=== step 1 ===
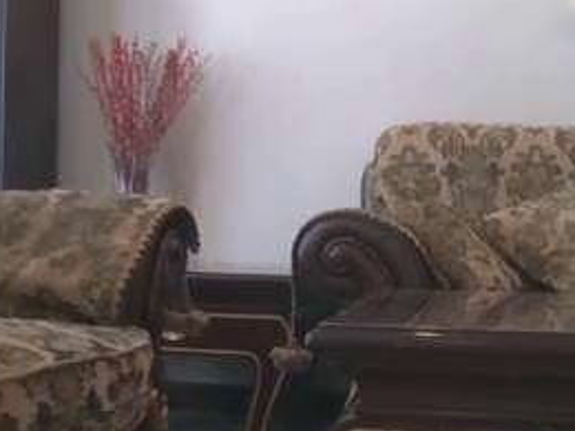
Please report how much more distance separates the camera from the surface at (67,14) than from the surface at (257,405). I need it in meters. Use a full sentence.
Relative to the camera, the surface at (67,14) is deeper than the surface at (257,405) by 1.02 m.
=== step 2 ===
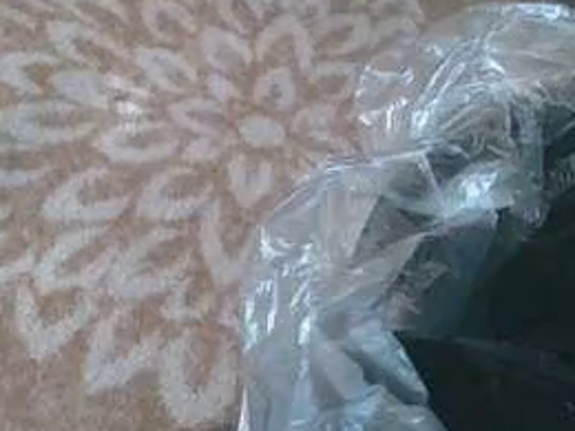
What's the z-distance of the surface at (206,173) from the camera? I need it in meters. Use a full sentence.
From the viewpoint of this photo, the surface at (206,173) is 0.54 m away.
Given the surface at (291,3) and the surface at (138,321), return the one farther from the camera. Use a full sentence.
Out of the surface at (291,3) and the surface at (138,321), the one further from the camera is the surface at (291,3).
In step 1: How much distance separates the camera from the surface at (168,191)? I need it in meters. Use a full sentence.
The camera sees the surface at (168,191) at a depth of 2.91 m.
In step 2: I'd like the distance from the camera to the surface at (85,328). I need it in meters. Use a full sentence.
The camera is separated from the surface at (85,328) by 0.45 m.
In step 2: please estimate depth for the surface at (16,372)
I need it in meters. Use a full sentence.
The distance from the camera to the surface at (16,372) is 0.43 m.
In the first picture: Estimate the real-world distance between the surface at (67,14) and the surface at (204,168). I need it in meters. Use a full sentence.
The surface at (204,168) lies at a distance from the surface at (67,14) of about 0.75 m.
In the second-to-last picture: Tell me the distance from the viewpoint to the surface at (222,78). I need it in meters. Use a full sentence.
The depth of the surface at (222,78) is 2.97 m.
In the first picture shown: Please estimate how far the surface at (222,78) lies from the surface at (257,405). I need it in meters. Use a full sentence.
As the crow flies, the surface at (222,78) to the surface at (257,405) is 1.30 m.
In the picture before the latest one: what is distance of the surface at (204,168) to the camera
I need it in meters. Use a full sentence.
The distance from the camera to the surface at (204,168) is 2.96 m.
